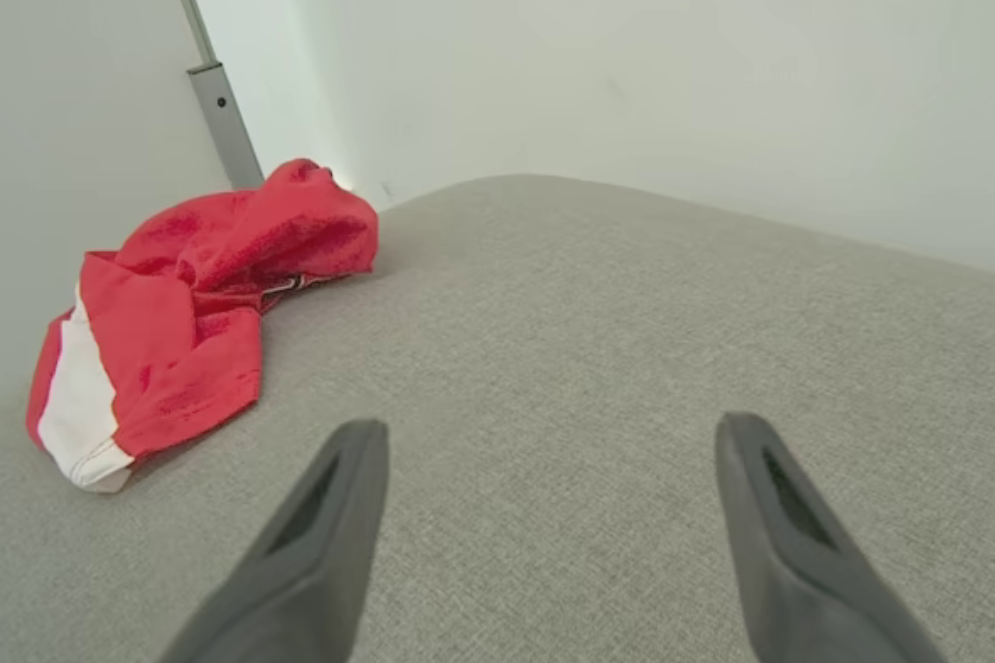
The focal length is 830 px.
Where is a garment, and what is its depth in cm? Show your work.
Pixel: (186, 312)
Edges: (27, 416), (372, 207)
Size in pixels = sqrt((372 - 27)^2 + (416 - 207)^2) = 403 px
Actual size ≈ 20.4 cm
Depth = focal length * actual size / size in pixels = 830 * 20.4 / 403 = 42.0 cm
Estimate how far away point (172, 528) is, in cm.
31.5
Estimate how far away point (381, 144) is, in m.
1.070
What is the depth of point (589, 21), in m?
0.718
